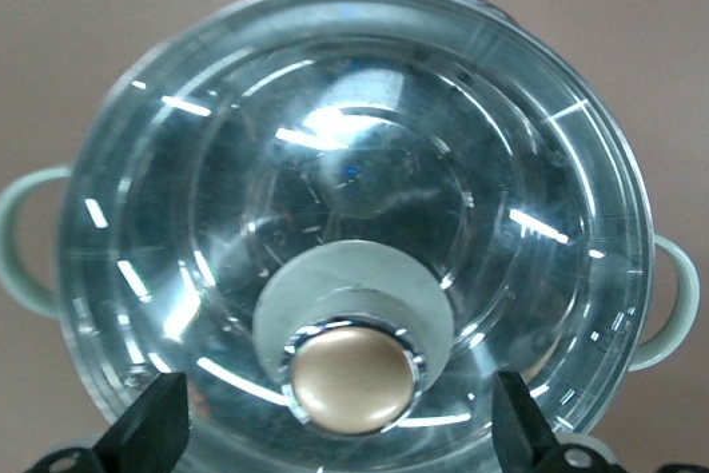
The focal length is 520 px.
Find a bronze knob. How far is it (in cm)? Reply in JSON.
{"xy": [354, 376], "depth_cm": 15.0}
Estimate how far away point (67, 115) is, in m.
0.322
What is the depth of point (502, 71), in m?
0.190
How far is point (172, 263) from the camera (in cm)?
22.2
